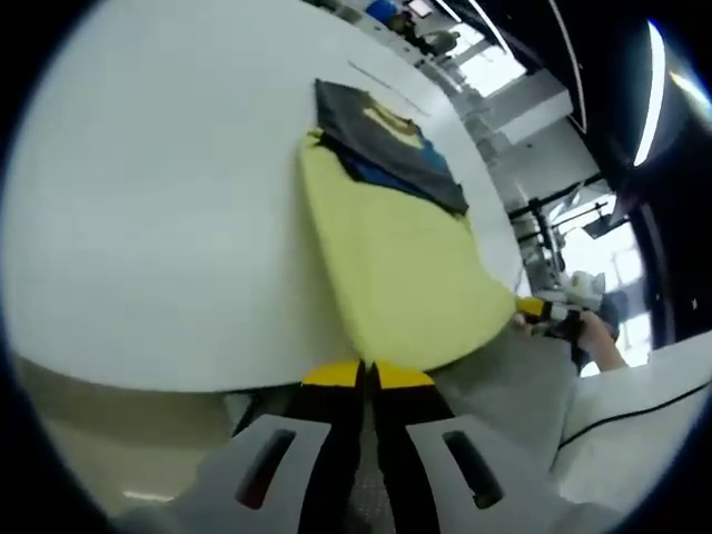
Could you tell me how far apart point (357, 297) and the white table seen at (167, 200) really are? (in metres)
Roughly 0.169 meters.

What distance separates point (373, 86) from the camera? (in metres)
Roughly 0.421 meters.

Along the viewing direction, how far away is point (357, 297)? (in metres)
Roughly 0.188 meters.

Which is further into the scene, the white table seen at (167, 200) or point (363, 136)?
Point (363, 136).

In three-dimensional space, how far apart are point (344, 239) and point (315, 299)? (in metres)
Roughly 0.058 meters.

